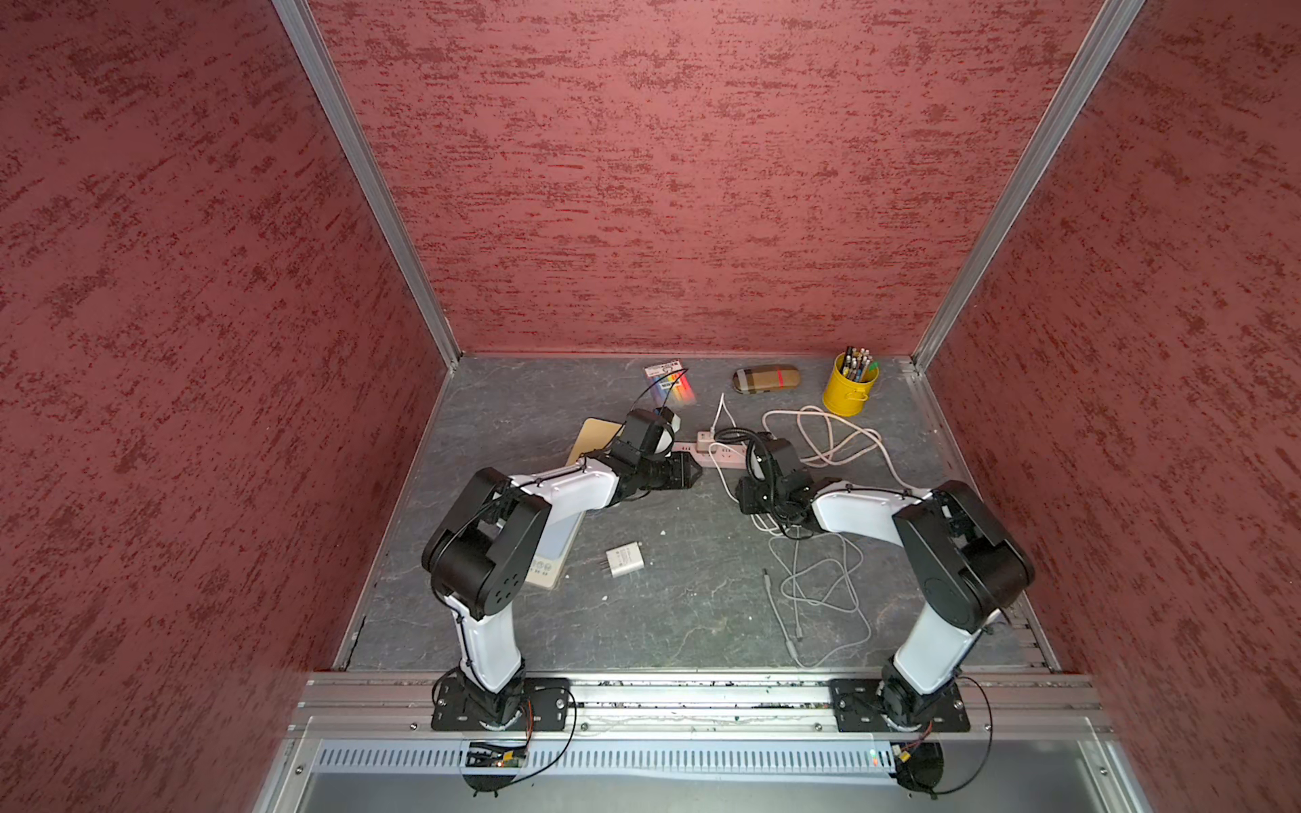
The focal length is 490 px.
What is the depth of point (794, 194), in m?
0.93
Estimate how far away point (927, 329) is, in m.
1.20
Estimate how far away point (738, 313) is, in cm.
115.4
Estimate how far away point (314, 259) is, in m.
0.78
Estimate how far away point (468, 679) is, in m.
0.64
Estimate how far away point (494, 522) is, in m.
0.55
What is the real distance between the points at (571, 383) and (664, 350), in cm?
25.2
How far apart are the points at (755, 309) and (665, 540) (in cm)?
56.9
